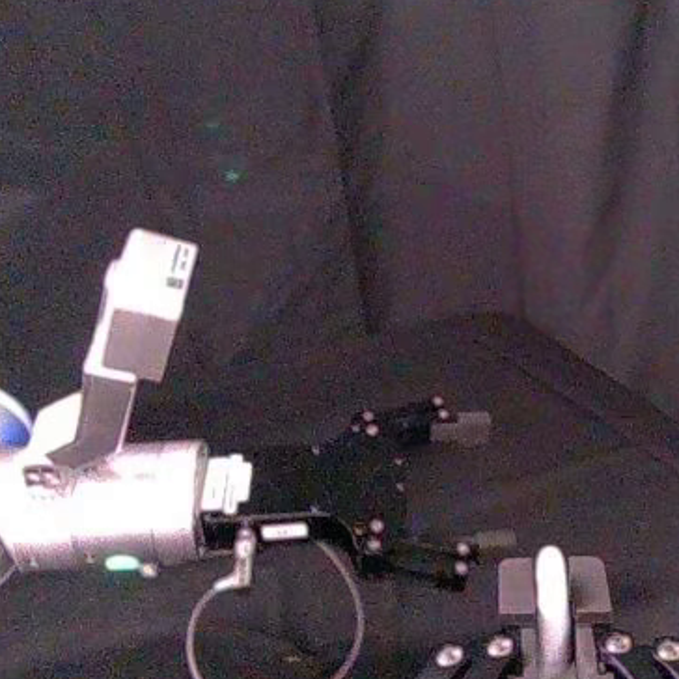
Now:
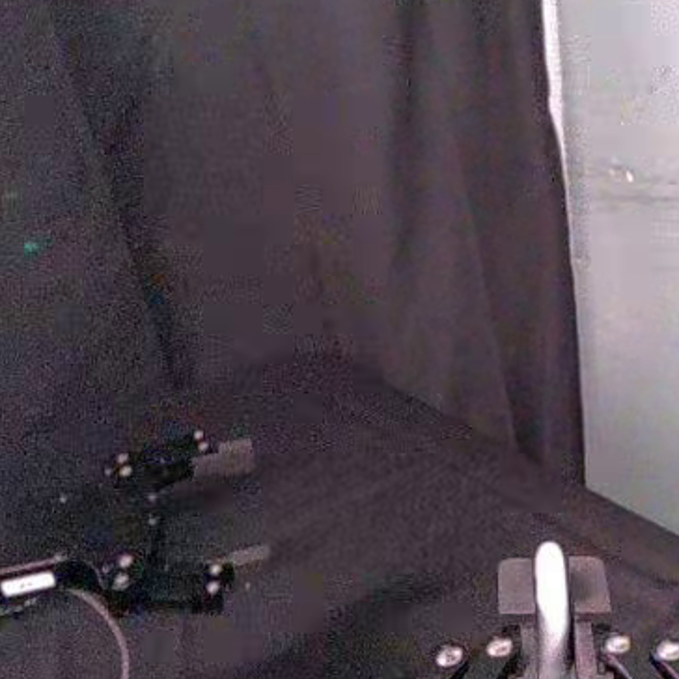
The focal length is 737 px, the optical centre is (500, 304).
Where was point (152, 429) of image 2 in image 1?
[349, 371]
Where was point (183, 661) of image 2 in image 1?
[400, 621]
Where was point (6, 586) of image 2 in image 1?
[265, 531]
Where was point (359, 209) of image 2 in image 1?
[565, 172]
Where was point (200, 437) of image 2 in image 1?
[439, 404]
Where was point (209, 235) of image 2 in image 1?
[417, 185]
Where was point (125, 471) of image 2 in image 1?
[371, 430]
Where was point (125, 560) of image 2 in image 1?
[377, 525]
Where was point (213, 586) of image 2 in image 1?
[461, 566]
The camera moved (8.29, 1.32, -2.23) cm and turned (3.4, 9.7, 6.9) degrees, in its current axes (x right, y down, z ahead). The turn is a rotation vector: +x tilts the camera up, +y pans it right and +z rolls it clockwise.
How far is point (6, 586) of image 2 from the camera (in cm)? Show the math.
Same point in image 1: (265, 531)
Lens distortion: too large to triangulate
Estimated depth: about 35.1 cm
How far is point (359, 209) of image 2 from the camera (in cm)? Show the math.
Same point in image 1: (565, 172)
Lens distortion: small
With the camera's turn undone = (565, 172) rotated by (-3.4, -9.7, -6.9) degrees = (427, 217)
Parallax in x = 427 - 359 = 68 px
Pixels from centre = 427 - 500 = -73 px
Depth = (focal length * move right - pixels from centre * move ahead) / parallax = (737 * 8.29 - (-73) * (-2.23)) / 68 = (6109.73 - 162.79) / 68 = 5946.94 / 68 = 87.5 cm
